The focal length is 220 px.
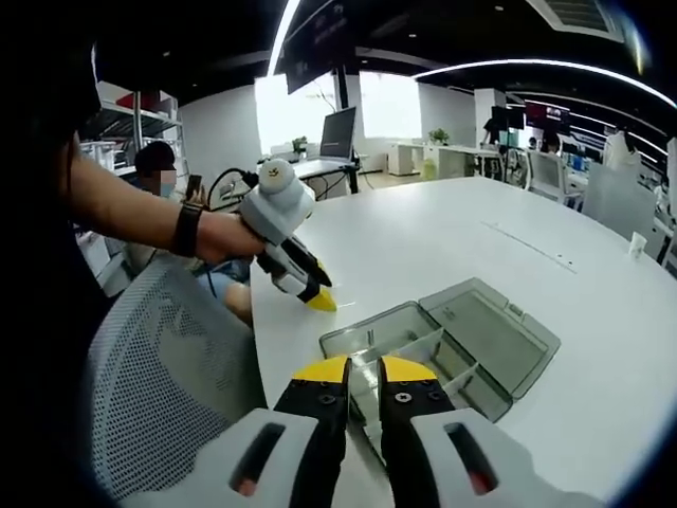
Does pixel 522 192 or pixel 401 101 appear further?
pixel 401 101

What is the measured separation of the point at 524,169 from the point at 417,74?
3.504 meters

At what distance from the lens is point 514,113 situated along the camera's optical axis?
241.0cm

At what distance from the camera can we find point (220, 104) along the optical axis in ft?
10.333

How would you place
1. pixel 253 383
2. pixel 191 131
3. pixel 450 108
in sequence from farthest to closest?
1. pixel 450 108
2. pixel 191 131
3. pixel 253 383

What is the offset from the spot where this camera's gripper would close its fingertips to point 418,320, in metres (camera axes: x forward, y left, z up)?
(0.120, -0.063, -0.017)

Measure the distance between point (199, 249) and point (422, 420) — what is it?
0.826 feet

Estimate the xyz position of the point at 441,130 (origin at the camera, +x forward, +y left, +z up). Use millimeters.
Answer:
(3890, -1815, 2676)

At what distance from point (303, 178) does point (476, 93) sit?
652.7 cm

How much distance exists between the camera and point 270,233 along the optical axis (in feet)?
0.743

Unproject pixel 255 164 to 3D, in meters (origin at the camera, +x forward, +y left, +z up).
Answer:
(4.026, 2.059, 1.947)

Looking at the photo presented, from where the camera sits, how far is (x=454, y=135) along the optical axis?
204.73 inches

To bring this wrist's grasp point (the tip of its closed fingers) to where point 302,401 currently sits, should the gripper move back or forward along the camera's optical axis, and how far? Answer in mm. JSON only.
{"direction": "back", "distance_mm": 62}

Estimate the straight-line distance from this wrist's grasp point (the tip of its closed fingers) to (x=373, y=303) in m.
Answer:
0.195

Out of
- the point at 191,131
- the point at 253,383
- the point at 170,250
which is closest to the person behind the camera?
the point at 170,250

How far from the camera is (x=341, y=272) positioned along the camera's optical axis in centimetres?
39.9

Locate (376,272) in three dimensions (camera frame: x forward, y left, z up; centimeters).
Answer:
(38.9, -3.7, -2.4)

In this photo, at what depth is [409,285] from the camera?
349 mm

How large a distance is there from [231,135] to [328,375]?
497.6cm

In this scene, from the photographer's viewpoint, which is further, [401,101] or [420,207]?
[401,101]

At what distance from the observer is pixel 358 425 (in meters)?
0.168

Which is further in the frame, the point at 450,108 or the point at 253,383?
the point at 450,108

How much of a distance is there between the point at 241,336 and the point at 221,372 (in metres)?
0.074

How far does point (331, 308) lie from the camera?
29.4cm

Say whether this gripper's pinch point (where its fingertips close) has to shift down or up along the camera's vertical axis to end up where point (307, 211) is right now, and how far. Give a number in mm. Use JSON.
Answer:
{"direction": "up", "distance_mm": 107}

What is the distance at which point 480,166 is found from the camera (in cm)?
363.8

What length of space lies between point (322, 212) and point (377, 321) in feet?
1.734
